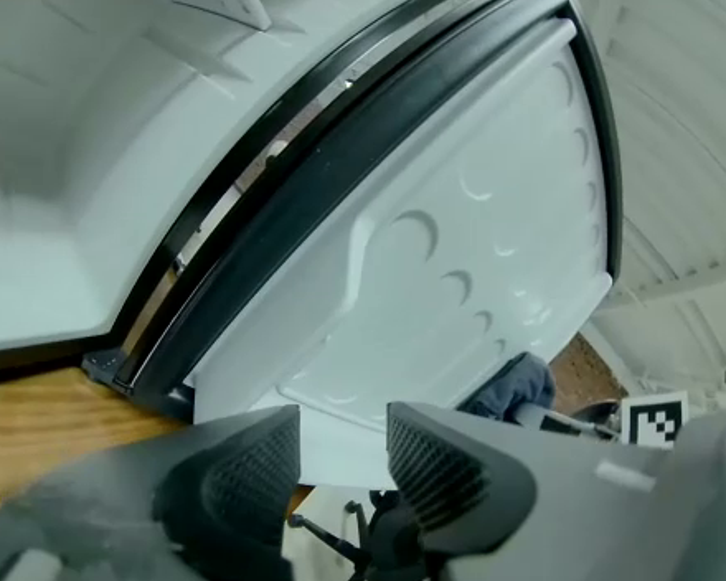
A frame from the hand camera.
Give me the depth of the point at x=302, y=238. Answer in cm. -> 11.6 centimeters
How far from the camera would you say the point at x=466, y=387 is, in cm? -> 26.8 centimeters
What's the extra depth of the point at x=200, y=316 beyond the point at x=259, y=477, in cm? -> 3.9 centimeters
What's the distance to the point at x=477, y=441 from the camera position, in cm? -> 6.8 centimeters
Give the depth of the point at x=335, y=131 relative to the camera. Answer in cm. -> 9.9 centimeters
Camera-to-point at x=378, y=358 range, in cm? -> 19.3 centimeters
